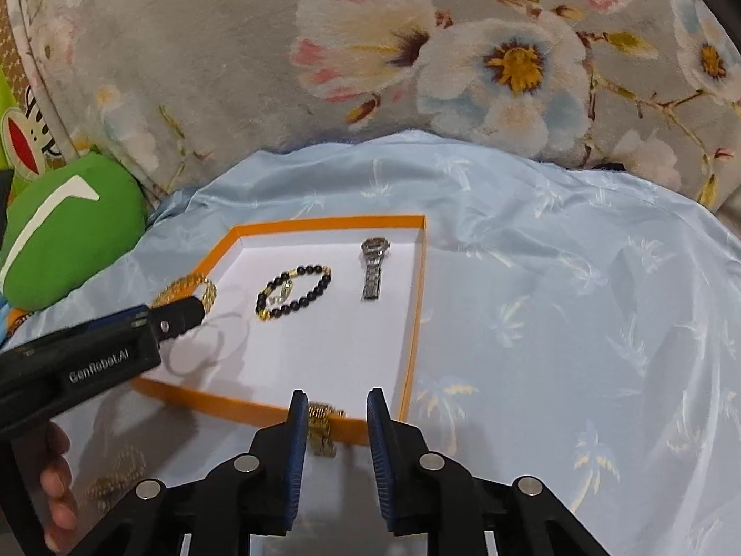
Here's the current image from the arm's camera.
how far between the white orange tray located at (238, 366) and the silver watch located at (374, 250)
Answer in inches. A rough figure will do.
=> 6 inches
